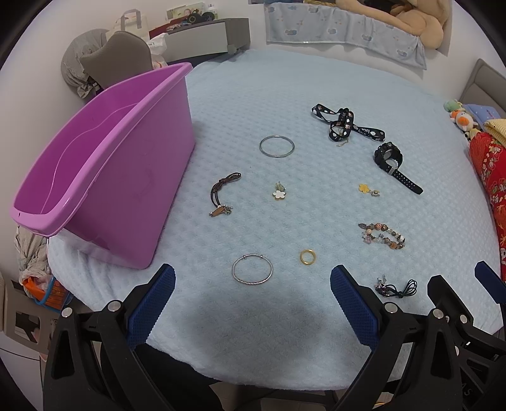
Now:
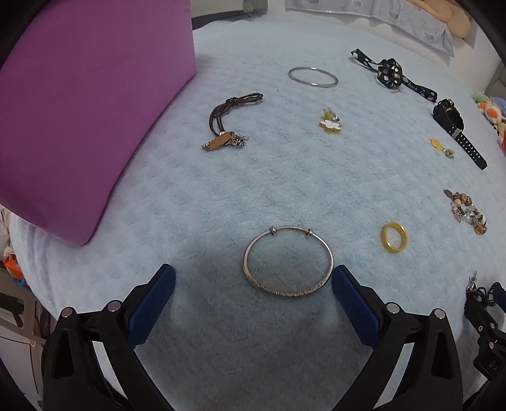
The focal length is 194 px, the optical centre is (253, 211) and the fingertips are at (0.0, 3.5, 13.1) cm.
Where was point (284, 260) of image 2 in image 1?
[250, 269]
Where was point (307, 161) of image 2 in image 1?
[263, 220]
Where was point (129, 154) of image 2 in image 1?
[165, 216]
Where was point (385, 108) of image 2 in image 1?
[325, 168]
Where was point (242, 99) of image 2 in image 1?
[228, 178]
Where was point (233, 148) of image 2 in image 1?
[225, 214]
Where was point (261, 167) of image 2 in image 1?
[239, 225]
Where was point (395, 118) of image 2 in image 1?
[330, 175]
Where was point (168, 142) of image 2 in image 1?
[188, 208]
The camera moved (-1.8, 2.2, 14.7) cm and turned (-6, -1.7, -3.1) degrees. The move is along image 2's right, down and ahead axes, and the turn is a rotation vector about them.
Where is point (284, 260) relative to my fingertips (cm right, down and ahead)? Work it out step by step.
In image 1: (250, 269)
Lens distortion: small
Without the rotation = (250, 269) rotated by (6, 1.7, 3.1) degrees = (253, 247)
Parallax in x = 253 − 284 = -31 px
Pixels from centre = 253 − 253 = 0 px
Depth = (focal length × move right − pixels from centre × move ahead) ÷ parallax = (194 × (-1.8) − 0 × 14.7) ÷ (-31) = (-349.2 − 0) ÷ (-31) = -349.2 ÷ (-31) = 11.3 cm
Right of the camera = (x − centre x) × depth ÷ focal length = (284 − 253) × 11.3 ÷ 194 = 1.8 cm
Down from the camera = (y − centre y) × depth ÷ focal length = (260 − 211) × 11.3 ÷ 194 = 2.9 cm
Offset = (right, down, depth) − fingertips = (1.8, 2.9, 11.3) − (0.0, 3.5, 13.1) = (1.8, -0.6, -1.8) cm
Between the fingers? maybe
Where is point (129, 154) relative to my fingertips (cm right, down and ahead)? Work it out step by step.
In image 1: (165, 216)
Lens distortion: too large to triangulate
Depth ≈ 14.6 cm
Right of the camera ≈ -11.4 cm
Down from the camera ≈ -5.2 cm
Offset = (right, down, depth) − fingertips = (-11.4, -5.2, 14.6) − (0.0, 3.5, 13.1) = (-11.4, -8.7, 1.5) cm
Between the fingers? no
